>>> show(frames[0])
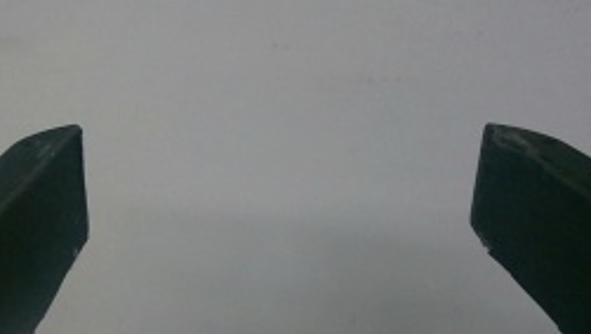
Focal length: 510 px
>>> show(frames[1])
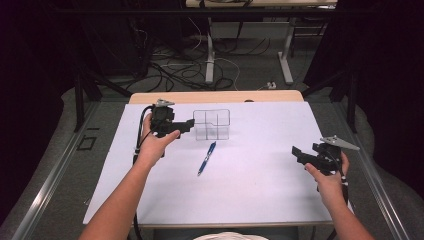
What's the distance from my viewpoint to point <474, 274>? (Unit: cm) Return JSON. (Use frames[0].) {"estimate_cm": 18.0}
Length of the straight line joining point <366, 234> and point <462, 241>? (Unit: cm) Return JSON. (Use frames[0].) {"estimate_cm": 3.2}
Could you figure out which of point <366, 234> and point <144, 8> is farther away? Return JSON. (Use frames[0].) {"estimate": "point <144, 8>"}
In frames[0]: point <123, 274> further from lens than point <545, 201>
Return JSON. {"estimate": true}
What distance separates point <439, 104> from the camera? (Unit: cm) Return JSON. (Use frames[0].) {"estimate_cm": 22.2}
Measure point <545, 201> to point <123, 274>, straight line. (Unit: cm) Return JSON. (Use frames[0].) {"estimate_cm": 14.8}
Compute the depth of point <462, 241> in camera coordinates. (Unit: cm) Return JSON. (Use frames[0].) {"estimate_cm": 18.6}
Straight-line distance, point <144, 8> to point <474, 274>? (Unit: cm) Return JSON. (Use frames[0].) {"estimate_cm": 21.9}
